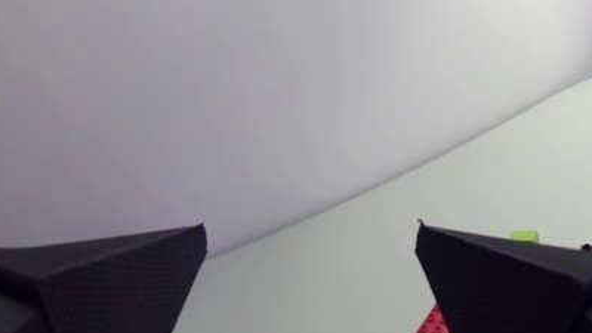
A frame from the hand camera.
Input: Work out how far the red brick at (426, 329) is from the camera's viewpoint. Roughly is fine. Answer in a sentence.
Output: The camera is 281 mm from the red brick at (426, 329).
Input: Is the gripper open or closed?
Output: The gripper is open.
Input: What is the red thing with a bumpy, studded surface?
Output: It looks like a toy building brick or plate.
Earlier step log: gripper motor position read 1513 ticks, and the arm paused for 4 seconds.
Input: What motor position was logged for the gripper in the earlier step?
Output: 1513 ticks
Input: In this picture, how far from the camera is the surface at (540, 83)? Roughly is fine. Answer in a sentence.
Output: The depth is 761 mm.
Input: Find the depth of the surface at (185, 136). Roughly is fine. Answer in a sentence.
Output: The camera is 777 mm from the surface at (185, 136).
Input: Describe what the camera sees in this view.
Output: Two dark gripper fingers reach in from the lower left and lower right, over a plain pale surface. A smooth greyish-white area fills the upper left, meeting the paler surface along a diagonal edge. Near the right finger, parts of a red studded object and a small green object can be seen.
